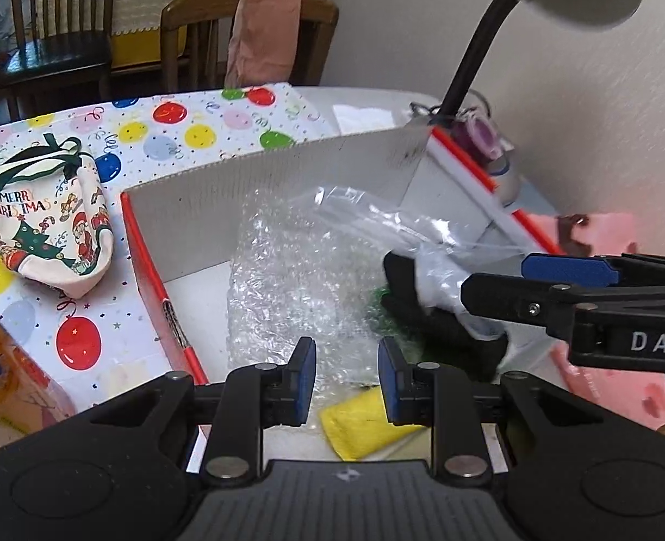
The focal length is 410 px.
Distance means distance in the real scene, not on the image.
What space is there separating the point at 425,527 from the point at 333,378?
0.770 feet

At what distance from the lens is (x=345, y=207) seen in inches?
12.65

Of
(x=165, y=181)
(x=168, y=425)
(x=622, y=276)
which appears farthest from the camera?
(x=165, y=181)

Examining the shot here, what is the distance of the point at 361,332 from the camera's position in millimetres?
279

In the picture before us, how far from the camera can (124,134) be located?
0.41m

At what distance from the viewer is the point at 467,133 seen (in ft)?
1.46

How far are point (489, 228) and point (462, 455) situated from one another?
31.0 centimetres

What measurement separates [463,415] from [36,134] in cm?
52.8

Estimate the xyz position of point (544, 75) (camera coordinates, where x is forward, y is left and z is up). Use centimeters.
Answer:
(53.0, -33.4, 30.5)

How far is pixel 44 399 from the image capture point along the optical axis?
169 mm

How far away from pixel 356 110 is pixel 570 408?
544 mm

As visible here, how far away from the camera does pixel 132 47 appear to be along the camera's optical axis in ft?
4.71

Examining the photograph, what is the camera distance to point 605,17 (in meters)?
0.21

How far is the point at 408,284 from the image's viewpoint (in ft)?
0.95

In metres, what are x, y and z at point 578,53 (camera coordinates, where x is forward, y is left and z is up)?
(0.463, -0.365, 0.320)

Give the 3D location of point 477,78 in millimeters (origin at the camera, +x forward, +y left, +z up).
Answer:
(641, -258, 342)

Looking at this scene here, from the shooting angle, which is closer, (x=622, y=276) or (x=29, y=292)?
(x=622, y=276)

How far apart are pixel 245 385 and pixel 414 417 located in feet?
0.14

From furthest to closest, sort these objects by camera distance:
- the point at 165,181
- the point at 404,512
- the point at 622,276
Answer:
the point at 165,181 → the point at 622,276 → the point at 404,512

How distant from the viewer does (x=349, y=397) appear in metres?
0.28

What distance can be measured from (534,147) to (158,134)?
56.5 centimetres

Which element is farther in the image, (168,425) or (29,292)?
(29,292)

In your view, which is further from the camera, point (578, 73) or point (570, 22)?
point (578, 73)
